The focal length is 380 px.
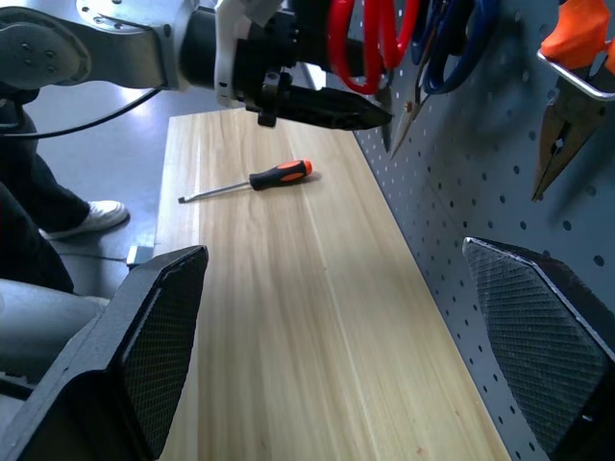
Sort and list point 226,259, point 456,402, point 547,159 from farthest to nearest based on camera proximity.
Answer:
point 226,259 → point 456,402 → point 547,159

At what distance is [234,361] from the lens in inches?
13.61

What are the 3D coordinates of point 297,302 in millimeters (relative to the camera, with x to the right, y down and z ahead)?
(-5, 74, 387)

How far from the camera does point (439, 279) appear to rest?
36.6 cm

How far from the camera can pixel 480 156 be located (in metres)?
0.261

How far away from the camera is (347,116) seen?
0.290m

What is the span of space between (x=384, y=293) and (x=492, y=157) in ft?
0.611

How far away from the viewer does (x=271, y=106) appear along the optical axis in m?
0.268

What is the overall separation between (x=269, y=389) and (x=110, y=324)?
291 millimetres

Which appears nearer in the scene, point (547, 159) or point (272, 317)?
point (547, 159)

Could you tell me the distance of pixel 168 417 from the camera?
0.074 m

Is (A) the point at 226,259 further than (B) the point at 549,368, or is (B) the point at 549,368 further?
(A) the point at 226,259

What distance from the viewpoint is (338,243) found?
0.439 meters

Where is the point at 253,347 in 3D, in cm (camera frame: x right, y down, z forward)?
(-4.6, 11.0, 35.5)

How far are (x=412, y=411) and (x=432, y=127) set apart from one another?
240 millimetres

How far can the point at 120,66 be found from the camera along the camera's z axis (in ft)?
0.839

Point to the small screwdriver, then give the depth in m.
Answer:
[255, 179], 0.503 m

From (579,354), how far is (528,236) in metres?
0.189
